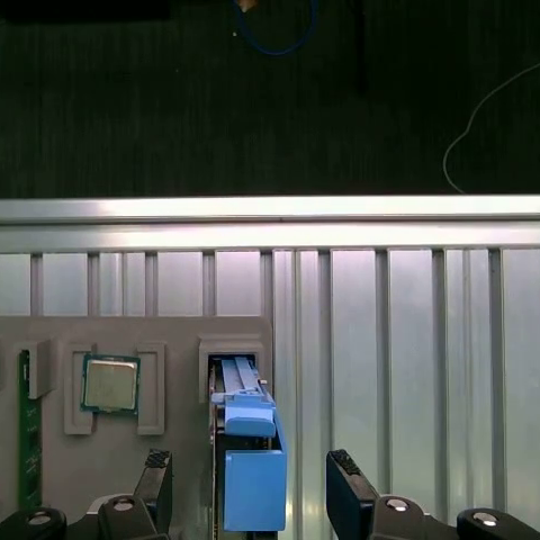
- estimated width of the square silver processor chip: 1.5 inches
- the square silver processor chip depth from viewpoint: 11.2 inches
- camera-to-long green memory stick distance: 11.1 inches
